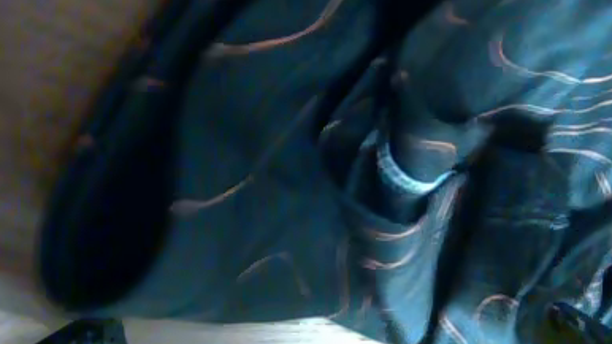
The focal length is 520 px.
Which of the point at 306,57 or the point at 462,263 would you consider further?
the point at 462,263

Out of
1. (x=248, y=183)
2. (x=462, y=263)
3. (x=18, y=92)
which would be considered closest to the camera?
(x=18, y=92)

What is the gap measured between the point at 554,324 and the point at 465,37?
5.4cm

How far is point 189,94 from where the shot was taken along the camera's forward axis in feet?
0.250

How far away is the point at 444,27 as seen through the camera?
0.094 meters

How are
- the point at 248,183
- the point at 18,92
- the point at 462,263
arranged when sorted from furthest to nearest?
the point at 462,263 > the point at 248,183 > the point at 18,92

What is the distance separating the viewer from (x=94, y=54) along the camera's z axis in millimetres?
73

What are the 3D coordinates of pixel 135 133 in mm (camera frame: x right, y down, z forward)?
(-25, -6, 78)

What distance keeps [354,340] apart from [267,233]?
87mm

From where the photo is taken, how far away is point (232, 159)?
8.6 cm

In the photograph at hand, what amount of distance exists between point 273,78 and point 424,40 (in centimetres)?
3.1

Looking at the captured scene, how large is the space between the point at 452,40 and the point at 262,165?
43 millimetres

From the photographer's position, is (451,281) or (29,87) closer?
(29,87)

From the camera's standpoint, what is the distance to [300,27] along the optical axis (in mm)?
79

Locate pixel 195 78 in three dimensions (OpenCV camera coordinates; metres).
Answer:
(-0.016, -0.014, 0.076)

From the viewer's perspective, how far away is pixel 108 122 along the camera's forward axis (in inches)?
2.99

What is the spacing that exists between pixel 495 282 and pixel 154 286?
0.353 ft

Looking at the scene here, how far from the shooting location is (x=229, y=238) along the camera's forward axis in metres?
0.093

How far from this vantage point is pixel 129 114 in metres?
0.076

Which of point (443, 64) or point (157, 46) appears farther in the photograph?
point (443, 64)

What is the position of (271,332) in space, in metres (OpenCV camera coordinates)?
(-0.009, 0.042, 0.139)

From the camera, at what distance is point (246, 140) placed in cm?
8.6
